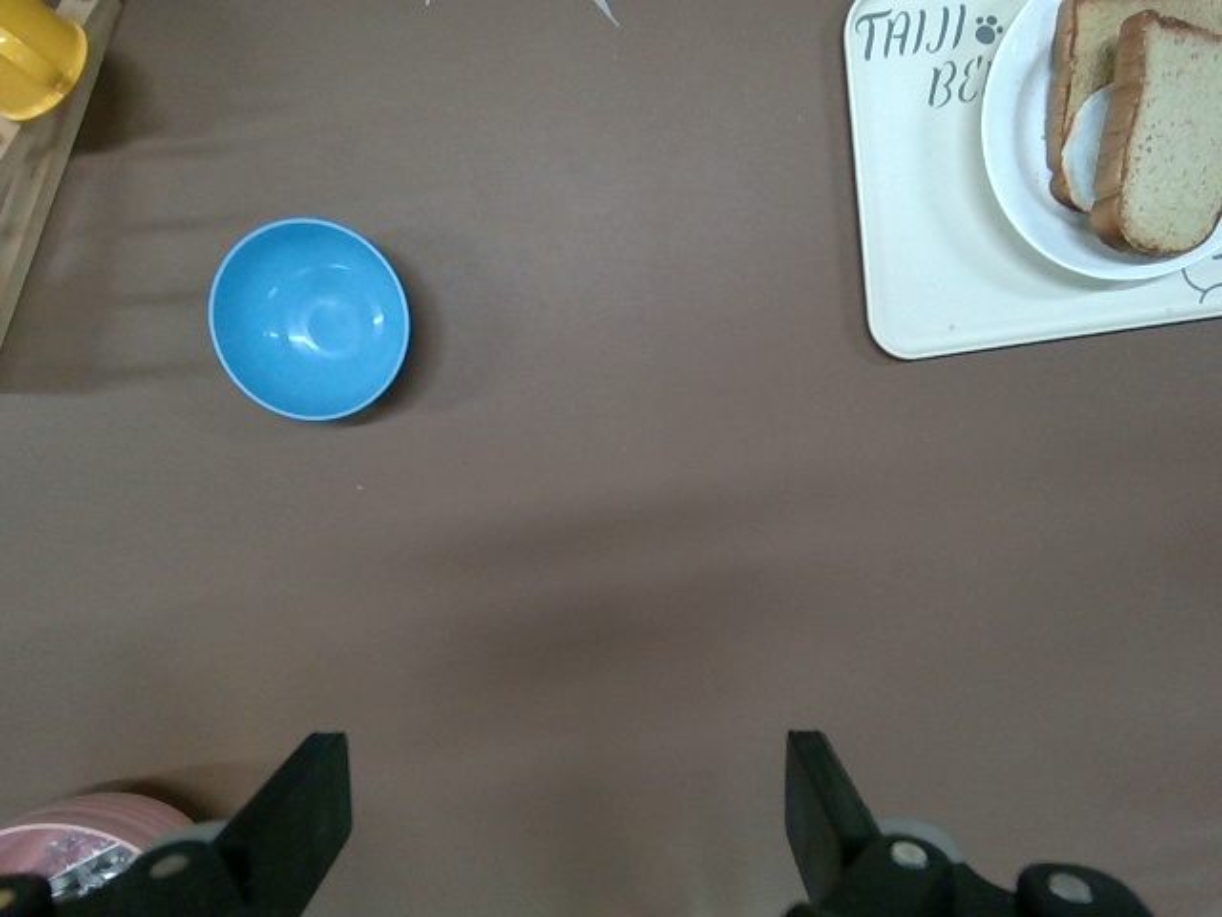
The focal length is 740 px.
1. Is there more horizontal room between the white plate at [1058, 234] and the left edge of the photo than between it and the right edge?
Yes.
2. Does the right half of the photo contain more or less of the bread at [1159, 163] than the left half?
More.
